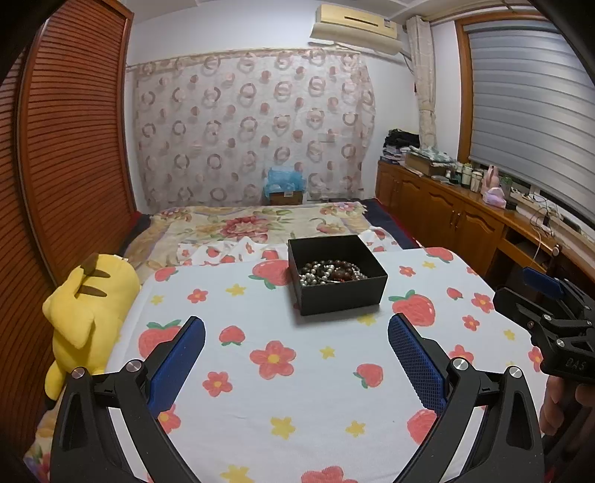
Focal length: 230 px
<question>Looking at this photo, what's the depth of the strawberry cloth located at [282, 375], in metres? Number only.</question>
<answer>0.239</answer>
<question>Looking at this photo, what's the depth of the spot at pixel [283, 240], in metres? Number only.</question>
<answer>1.116</answer>
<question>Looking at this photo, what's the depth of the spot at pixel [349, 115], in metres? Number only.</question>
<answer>1.844</answer>
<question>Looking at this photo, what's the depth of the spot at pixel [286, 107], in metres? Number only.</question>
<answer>1.770</answer>
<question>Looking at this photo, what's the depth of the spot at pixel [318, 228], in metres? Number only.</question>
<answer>1.236</answer>
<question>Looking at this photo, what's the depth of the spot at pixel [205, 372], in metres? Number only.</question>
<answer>0.234</answer>
